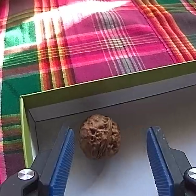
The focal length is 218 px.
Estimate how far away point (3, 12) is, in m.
0.247
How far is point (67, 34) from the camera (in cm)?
22.0
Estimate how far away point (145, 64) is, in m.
0.200
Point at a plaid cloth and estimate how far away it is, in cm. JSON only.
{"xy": [102, 34], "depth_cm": 22.4}
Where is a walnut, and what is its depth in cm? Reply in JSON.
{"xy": [99, 136], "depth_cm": 12.9}
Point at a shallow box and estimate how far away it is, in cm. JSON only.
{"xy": [180, 80], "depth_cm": 16.9}
